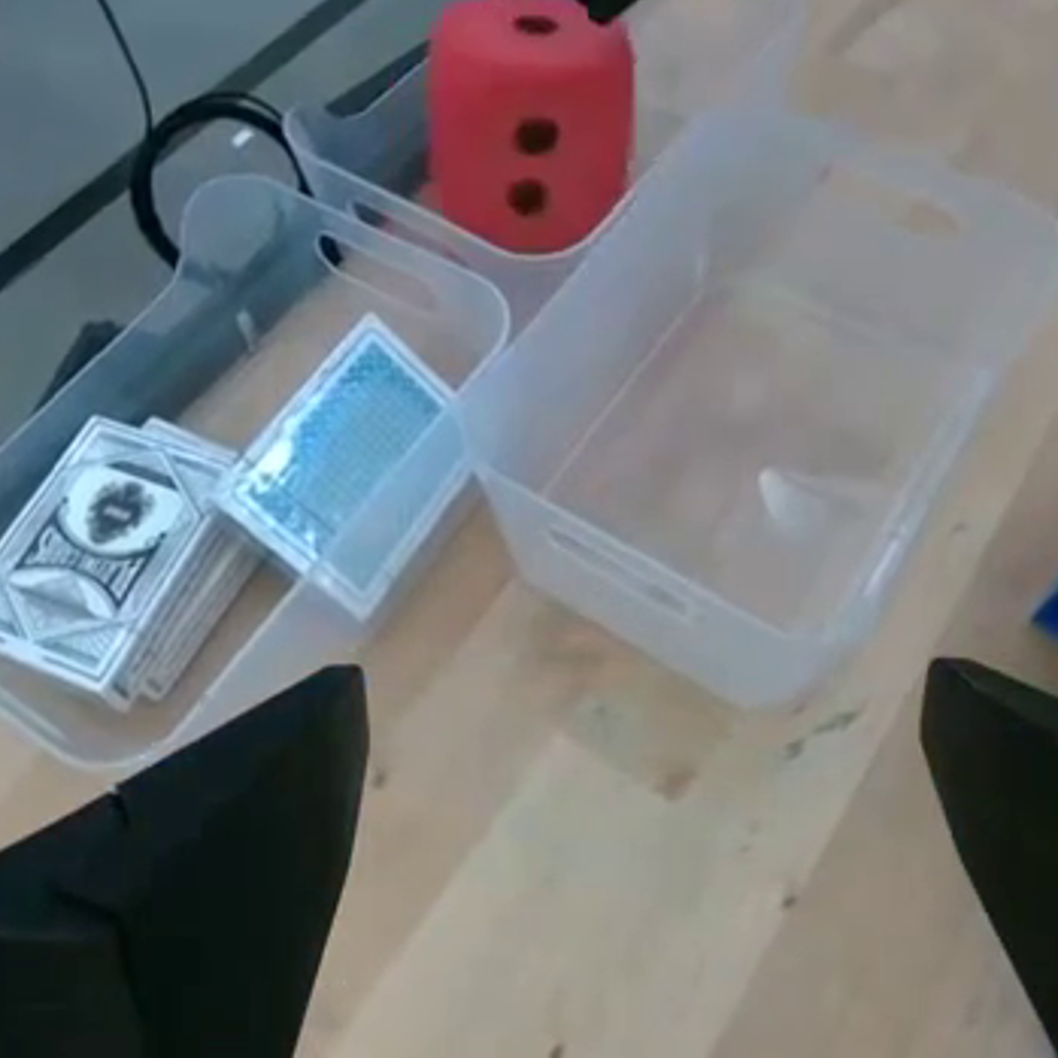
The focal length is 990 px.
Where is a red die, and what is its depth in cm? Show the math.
Pixel: (529, 86)
Edges: (431, 122), (632, 122)
Apparent size = 632 - 431 = 201 px
Physical size ≈ 7.7 cm
Depth = focal length × physical size / apparent size = 990 × 7.7 / 201 = 37.9 cm
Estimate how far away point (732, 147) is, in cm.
39.5
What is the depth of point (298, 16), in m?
1.940
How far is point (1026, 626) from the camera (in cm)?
35.0
